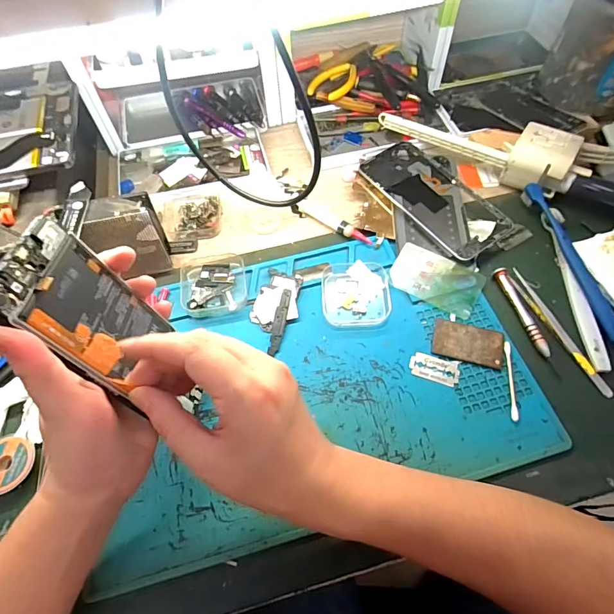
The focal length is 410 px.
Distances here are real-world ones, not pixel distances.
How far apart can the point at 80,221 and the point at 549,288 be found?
442mm

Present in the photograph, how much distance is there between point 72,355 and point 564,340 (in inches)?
15.27

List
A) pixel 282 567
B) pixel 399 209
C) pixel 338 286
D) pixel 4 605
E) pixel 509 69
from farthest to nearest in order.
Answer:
pixel 509 69 → pixel 399 209 → pixel 338 286 → pixel 282 567 → pixel 4 605

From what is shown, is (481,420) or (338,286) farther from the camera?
(338,286)

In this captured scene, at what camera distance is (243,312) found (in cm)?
39.3

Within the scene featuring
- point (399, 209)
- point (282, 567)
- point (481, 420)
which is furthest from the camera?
point (399, 209)

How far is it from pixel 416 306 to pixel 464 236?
9.7 centimetres

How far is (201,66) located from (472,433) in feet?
1.555

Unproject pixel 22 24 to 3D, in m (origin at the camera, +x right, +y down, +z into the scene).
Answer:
(-0.156, -0.155, 0.223)

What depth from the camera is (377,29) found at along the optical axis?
1.822 feet

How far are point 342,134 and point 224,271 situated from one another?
0.842 feet

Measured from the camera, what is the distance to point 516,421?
0.332 metres

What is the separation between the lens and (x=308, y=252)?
43.1cm

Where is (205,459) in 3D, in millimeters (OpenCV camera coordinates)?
(-55, 83, 223)

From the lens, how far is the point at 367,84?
1.735 ft

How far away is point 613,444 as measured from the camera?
12.66 inches

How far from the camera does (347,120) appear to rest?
1.760 feet

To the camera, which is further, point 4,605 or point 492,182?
point 492,182

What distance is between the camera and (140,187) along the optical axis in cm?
49.0

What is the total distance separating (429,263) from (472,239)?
0.055 m

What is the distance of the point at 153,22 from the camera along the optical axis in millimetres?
434

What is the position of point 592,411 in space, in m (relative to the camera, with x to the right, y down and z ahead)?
(0.234, 0.086, 0.335)

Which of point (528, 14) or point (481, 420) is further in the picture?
point (528, 14)
